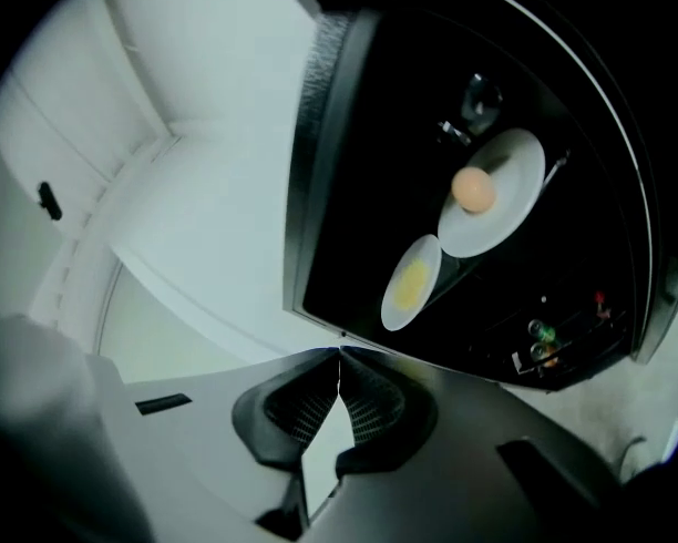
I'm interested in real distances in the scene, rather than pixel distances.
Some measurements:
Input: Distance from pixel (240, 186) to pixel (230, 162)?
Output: 25.7 cm
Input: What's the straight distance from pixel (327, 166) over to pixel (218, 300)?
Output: 77.1 cm
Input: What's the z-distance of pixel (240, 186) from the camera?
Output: 78.5 cm
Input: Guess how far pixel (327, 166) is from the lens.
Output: 9.9 cm
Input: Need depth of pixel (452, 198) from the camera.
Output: 18.9 cm
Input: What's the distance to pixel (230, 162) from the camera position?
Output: 82.7 cm
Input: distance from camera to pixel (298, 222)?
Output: 13.7 cm
